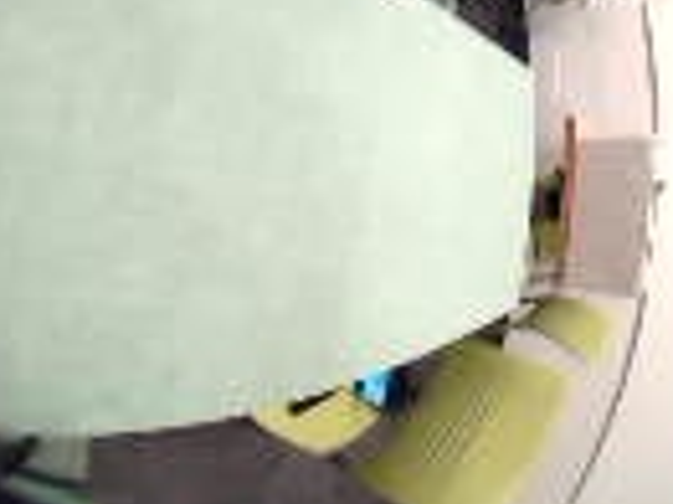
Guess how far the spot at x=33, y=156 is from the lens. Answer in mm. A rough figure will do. around 173 millimetres
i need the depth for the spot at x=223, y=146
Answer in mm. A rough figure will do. around 261 millimetres
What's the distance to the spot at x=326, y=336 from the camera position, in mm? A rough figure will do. around 398 millimetres
